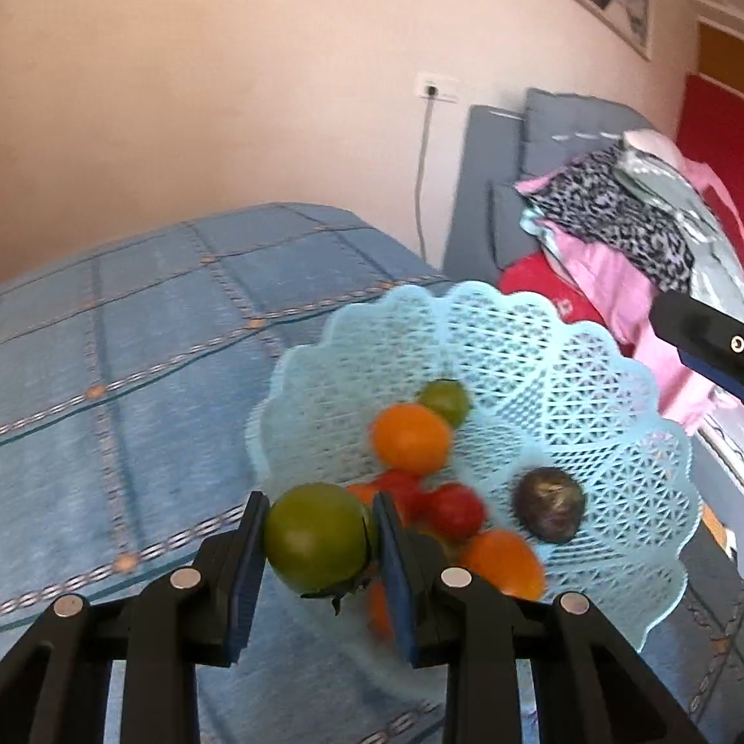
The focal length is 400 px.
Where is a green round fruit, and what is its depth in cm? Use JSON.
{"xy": [448, 398], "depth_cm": 20.7}
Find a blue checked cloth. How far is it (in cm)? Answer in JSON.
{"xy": [45, 439], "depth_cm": 21.8}
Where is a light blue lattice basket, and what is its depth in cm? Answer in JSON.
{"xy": [557, 395], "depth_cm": 21.3}
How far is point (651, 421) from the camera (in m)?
0.162
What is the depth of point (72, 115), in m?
0.655
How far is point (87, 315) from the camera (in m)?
0.310
